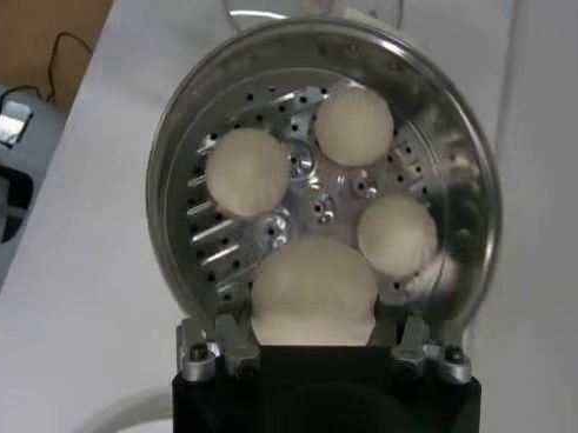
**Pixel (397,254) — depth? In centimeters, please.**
34.4cm.

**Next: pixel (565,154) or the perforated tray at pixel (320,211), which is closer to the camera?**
Should be the perforated tray at pixel (320,211).

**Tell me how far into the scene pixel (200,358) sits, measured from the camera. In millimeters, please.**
Approximately 147mm.

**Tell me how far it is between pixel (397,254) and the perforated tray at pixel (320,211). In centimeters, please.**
The distance is about 8.2cm.

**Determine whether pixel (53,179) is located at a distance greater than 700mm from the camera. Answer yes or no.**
No

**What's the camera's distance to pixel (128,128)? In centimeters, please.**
50.0cm or so.

